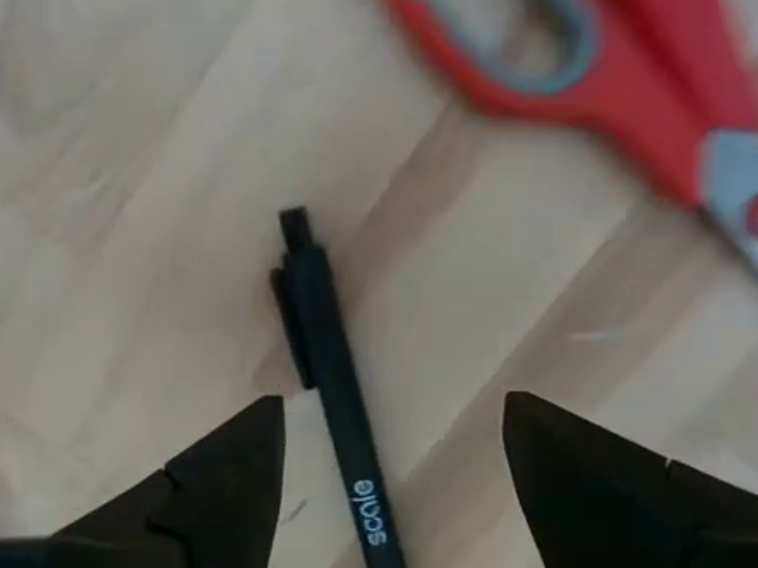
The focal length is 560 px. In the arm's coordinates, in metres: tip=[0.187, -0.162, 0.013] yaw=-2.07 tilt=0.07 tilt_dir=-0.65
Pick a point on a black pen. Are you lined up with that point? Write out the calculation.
Black pen: at (302, 280)
Going straight down, the gripper lands at: (381, 373)
Error right in the picture ≈ -0.018 m
Error up in the picture ≈ 0.022 m
Picture right, in the arm's axes = (cos(yaw), sin(yaw)) = (cos(-2.07), sin(-2.07)) = (-0.479, -0.878)
Picture up, in the arm's axes = (-sin(yaw), cos(yaw)) = (0.878, -0.479)
Move = error right × picture right + error up × picture up = -0.018 × (-0.479, -0.878) + 0.022 × (0.878, -0.479) = (0.028, 0.005) m
Goal = tip + move = (0.187, -0.162) + (0.028, 0.005) = (0.215, -0.157) m
Length of the move = √(0.028² + 0.005²) = 0.028 m
Lined up (within 0.02 m)? 0.028 ≥ 0.02, so no
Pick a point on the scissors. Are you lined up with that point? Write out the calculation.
Scissors: at (652, 83)
Going straight down, the gripper lands at: (381, 373)
Error right in the picture ≈ 0.051 m
Error up in the picture ≈ 0.062 m
Picture right, in the arm's axes = (cos(yaw), sin(yaw)) = (cos(-2.07), sin(-2.07)) = (-0.479, -0.878)
Picture up, in the arm's axes = (-sin(yaw), cos(yaw)) = (0.878, -0.479)
Move = error right × picture right + error up × picture up = 0.051 × (-0.479, -0.878) + 0.062 × (0.878, -0.479) = (0.030, -0.074) m
Goal = tip + move = (0.187, -0.162) + (0.030, -0.074) = (0.217, -0.236) m
Length of the move = √(0.030² + (-0.074)²) = 0.080 m
Lined up (within 0.02 m)? 0.080 ≥ 0.02, so no
